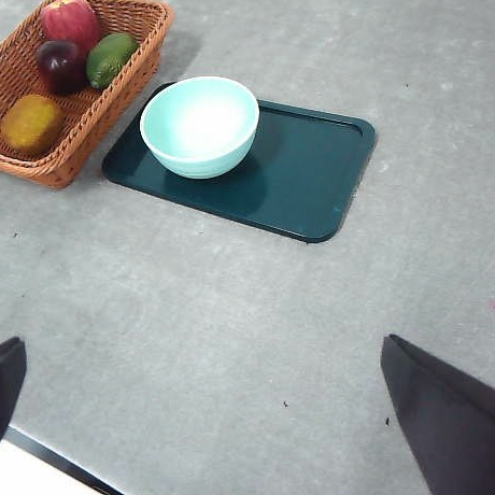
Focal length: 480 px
1. How far off are the gripper fingertips from the bowl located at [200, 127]? (in inches)
16.9 inches.
